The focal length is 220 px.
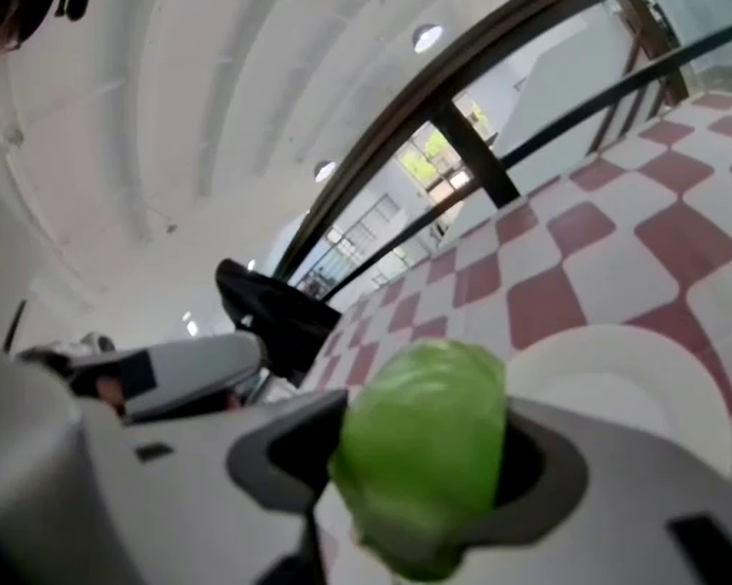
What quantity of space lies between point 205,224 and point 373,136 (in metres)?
4.810

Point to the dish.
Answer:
(612, 377)

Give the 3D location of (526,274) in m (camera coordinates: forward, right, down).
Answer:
(0.184, 0.162, -0.018)

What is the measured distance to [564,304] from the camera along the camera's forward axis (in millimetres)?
128

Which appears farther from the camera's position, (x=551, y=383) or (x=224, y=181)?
(x=224, y=181)

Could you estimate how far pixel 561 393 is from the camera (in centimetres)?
8.9

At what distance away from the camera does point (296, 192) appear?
208.96 inches

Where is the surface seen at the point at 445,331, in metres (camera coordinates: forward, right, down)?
(0.235, 0.090, 0.046)

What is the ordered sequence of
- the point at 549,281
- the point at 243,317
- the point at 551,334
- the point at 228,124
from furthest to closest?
the point at 228,124, the point at 243,317, the point at 549,281, the point at 551,334

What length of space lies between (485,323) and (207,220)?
5.092 m

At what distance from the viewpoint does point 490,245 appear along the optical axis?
0.272m

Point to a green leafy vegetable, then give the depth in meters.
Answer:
(421, 455), 0.063 meters

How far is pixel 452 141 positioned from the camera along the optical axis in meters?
0.337

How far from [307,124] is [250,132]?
4.490 ft

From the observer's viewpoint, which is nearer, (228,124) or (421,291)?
(421,291)

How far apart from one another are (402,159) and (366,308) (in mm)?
6667

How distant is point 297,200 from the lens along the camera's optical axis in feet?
17.850

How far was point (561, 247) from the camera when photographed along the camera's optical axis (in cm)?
16.0

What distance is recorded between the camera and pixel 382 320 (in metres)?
0.401
